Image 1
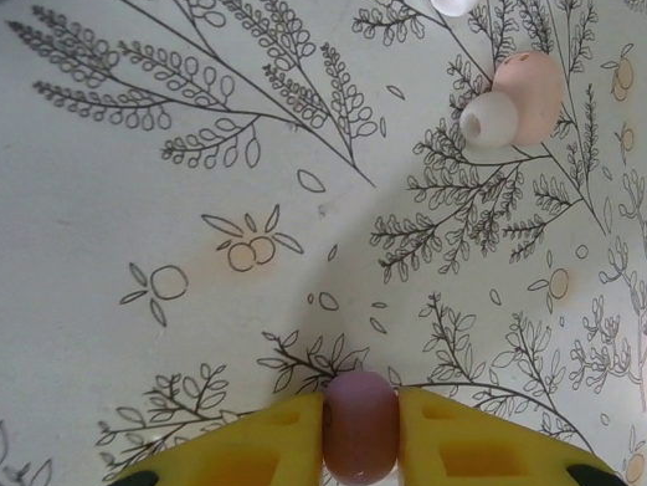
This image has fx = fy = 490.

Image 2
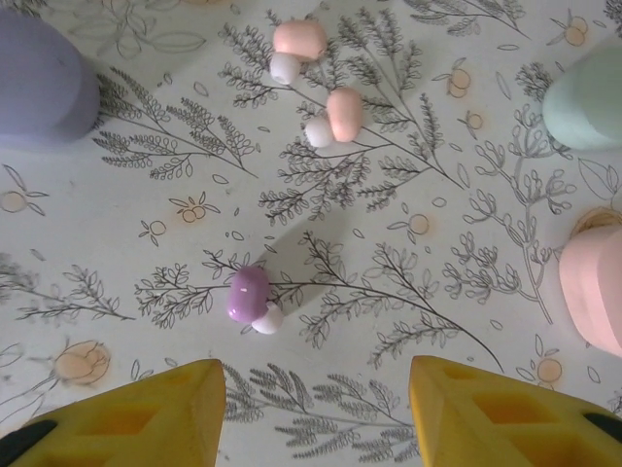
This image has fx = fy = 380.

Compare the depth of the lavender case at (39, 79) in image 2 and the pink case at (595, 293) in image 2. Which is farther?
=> the pink case
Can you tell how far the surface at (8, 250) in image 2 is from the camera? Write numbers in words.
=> fourteen centimetres
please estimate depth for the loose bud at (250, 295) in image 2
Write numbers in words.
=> fourteen centimetres
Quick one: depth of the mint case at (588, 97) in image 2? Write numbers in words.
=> fifteen centimetres
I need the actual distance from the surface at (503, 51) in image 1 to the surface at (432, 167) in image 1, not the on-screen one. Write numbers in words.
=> four centimetres
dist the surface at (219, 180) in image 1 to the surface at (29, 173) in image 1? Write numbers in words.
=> three centimetres
